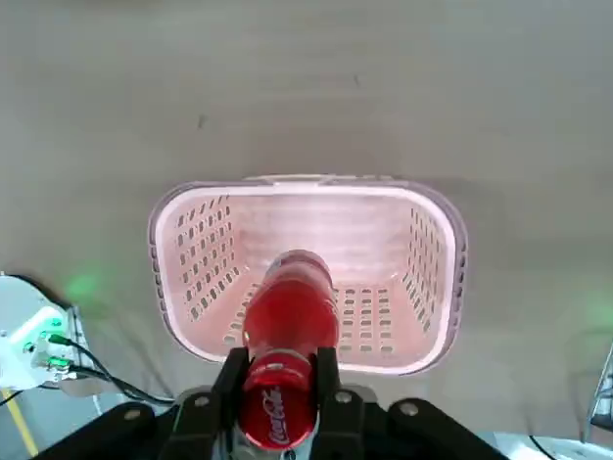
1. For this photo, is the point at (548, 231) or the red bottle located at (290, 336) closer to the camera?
red bottle located at (290, 336)
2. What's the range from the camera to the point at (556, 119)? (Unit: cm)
43.3
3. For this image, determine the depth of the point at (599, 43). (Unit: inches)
15.7
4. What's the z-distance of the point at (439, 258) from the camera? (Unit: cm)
35.4
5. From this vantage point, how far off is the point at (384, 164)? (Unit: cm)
48.3
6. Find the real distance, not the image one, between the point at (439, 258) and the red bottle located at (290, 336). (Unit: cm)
23.9
